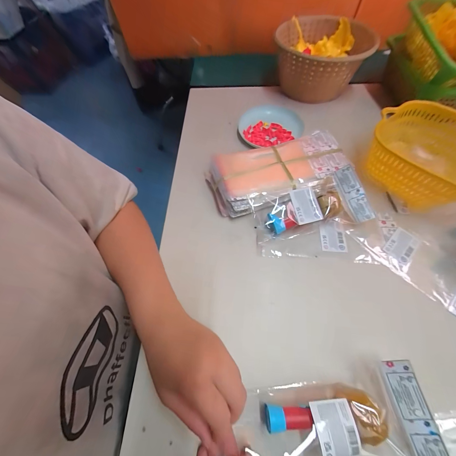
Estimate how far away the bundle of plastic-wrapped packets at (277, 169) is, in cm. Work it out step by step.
Opposite edges: (212, 190), (341, 149)
Actual size ≈ 26.7 cm
Apparent size = √((341 - 212)² + (190 - 149)²) = 135 px
Focal length ≈ 210 px
Distance from the camera = focal length · actual size / apparent size = 210 · 26.7 / 135 = 41.5 cm
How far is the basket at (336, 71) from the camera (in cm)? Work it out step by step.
Opposite edges: (275, 44), (379, 44)
Actual size ≈ 26.9 cm
Apparent size = 379 - 275 = 104 px
Distance from the camera = focal length · actual size / apparent size = 210 · 26.9 / 104 = 54.3 cm
